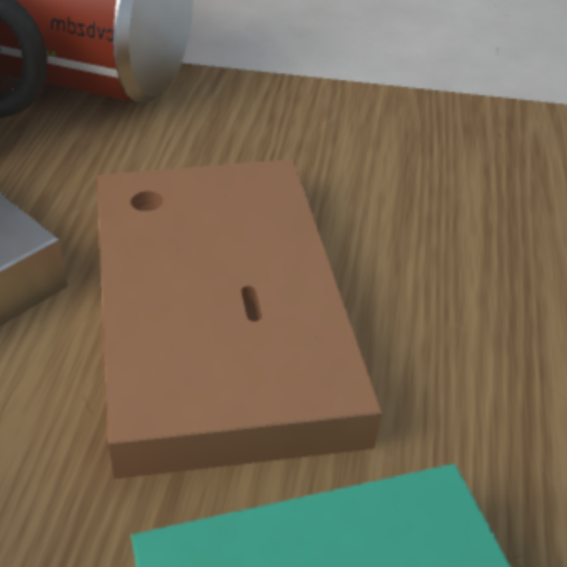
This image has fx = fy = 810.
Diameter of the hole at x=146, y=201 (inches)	0.5 inches
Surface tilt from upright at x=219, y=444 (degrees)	0 degrees
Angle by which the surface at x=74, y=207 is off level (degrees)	0 degrees
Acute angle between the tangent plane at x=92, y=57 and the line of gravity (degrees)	4 degrees
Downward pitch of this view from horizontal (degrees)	43 degrees
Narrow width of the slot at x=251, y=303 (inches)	0.2 inches
